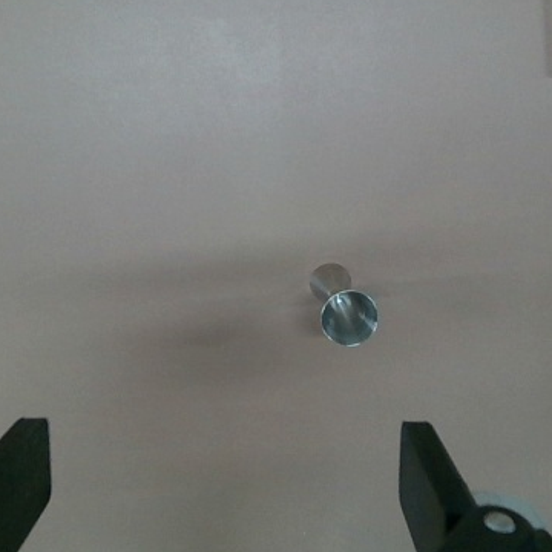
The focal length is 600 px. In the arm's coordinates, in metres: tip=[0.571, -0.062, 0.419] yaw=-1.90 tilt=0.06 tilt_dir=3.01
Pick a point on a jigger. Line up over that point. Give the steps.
Jigger: at (347, 308)
Going straight down, the gripper lands at: (250, 206)
Gap right in the image ≈ 0.080 m
Gap up in the image ≈ -0.074 m
Image right, in the arm's axes = (cos(yaw), sin(yaw)) = (cos(-1.90), sin(-1.90)) = (-0.323, -0.946)
Image up, in the arm's axes = (-sin(yaw), cos(yaw)) = (0.946, -0.323)
Move = gap right × image right + gap up × image up = 0.080 × (-0.323, -0.946) + (-0.074) × (0.946, -0.323) = (-0.096, -0.052) m
New position = tip + move = (0.571, -0.062) + (-0.096, -0.052) = (0.475, -0.114) m
Distance to move = √((-0.096)² + (-0.052)²) = 0.109 m
Already lined up (within 0.02 m)? 0.109 ≥ 0.02, so no
